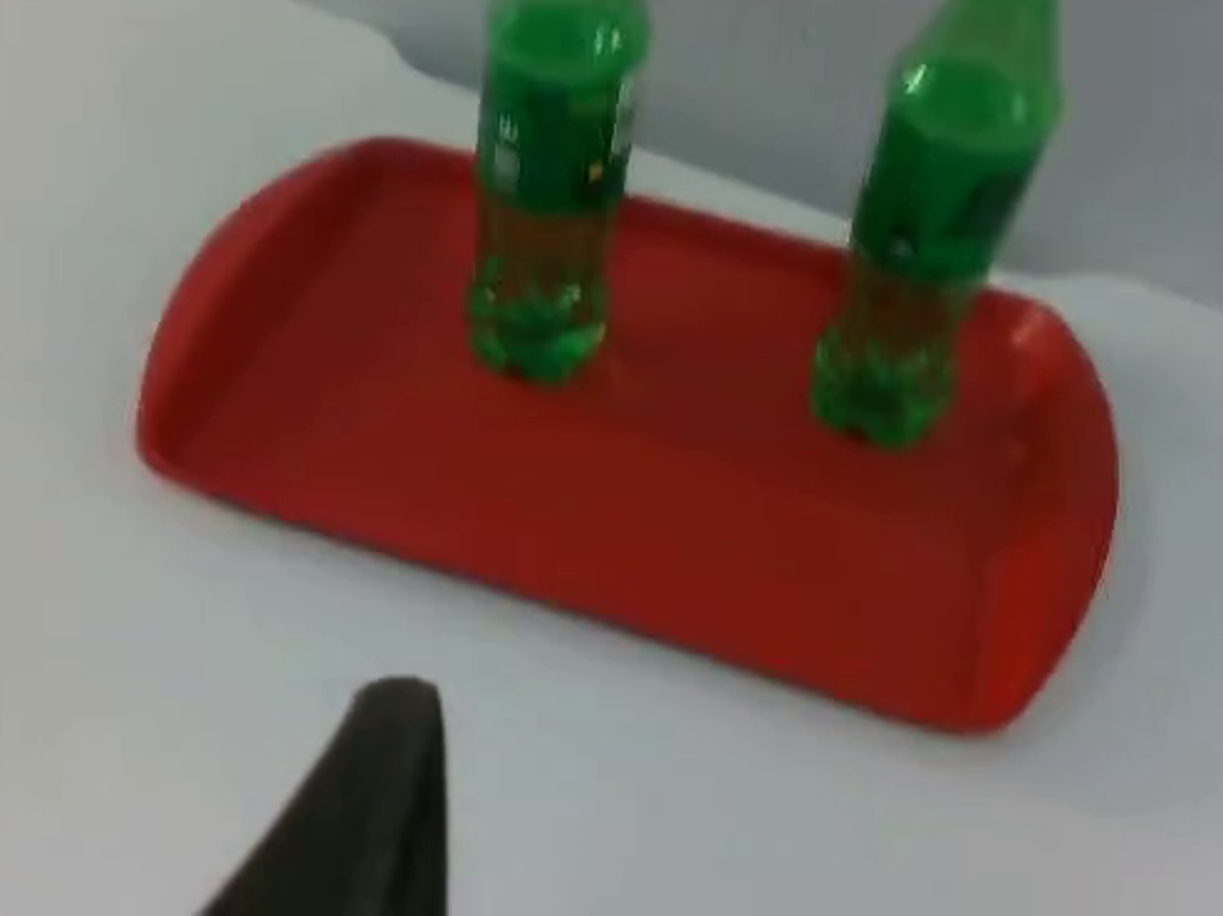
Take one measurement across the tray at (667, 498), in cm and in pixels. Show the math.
Actual size: about 39.0 cm
Edge pixels: (194, 261), (1106, 555)
Apparent size = sqrt((1106 - 194)^2 + (555 - 261)^2) = 958 px
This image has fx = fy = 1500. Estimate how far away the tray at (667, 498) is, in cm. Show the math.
Distance = focal length * actual size / apparent size = 1500 * 39.0 / 958 = 61.1 cm
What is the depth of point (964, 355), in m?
0.688
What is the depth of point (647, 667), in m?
0.544
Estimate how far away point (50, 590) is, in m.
0.550
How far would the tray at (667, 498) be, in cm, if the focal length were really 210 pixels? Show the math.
Distance = focal length * actual size / apparent size = 210 * 39.0 / 958 = 8.5 cm
